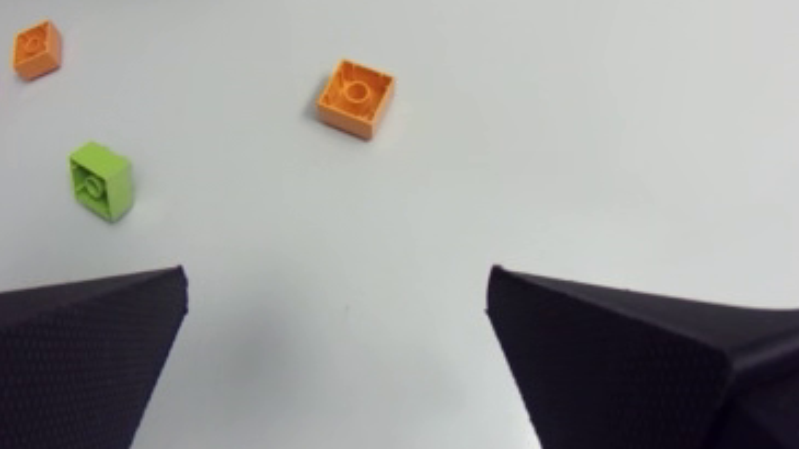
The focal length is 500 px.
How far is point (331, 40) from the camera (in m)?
0.302
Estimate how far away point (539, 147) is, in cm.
26.5
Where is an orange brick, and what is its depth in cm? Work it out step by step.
Position in the image: (353, 97)
Endpoints: (339, 130), (365, 65)
Apparent span = √((365 - 339)² + (130 - 65)²) = 70 px
Physical span ≈ 3.8 cm
Distance = focal length · physical span / apparent span = 500 · 3.8 / 70 = 27.1 cm
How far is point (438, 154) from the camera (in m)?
0.267
